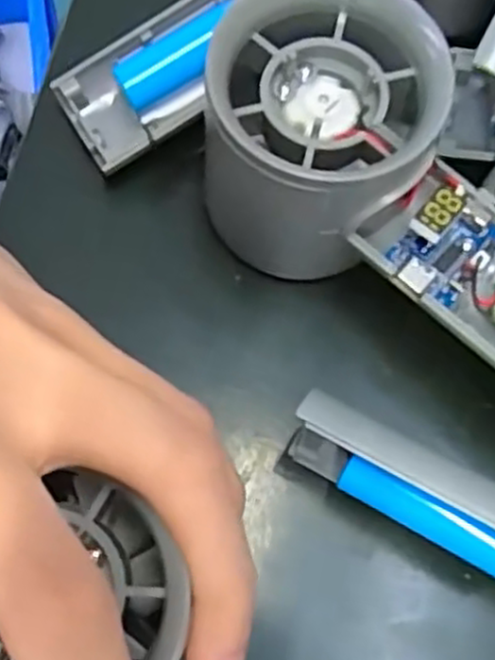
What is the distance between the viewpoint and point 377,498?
0.596ft

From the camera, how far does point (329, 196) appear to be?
7.04 inches

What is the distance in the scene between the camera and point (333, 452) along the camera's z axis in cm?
19.9

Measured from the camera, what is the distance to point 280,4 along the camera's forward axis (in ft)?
0.634

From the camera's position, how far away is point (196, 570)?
0.130 meters

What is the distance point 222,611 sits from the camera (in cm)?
13.1

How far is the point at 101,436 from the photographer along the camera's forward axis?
0.419ft
